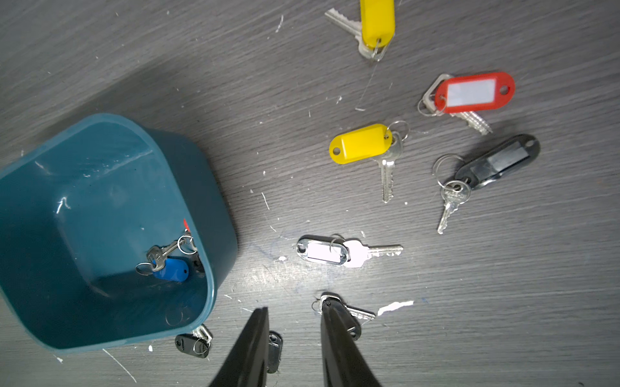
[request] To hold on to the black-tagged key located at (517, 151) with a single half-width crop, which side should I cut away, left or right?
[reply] left
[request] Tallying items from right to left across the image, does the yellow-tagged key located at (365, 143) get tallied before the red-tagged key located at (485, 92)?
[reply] no
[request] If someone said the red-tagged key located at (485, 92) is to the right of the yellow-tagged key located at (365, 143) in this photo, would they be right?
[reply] yes
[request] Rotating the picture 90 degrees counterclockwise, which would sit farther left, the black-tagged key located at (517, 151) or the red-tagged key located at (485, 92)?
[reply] the red-tagged key
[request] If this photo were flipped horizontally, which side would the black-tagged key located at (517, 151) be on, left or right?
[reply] left
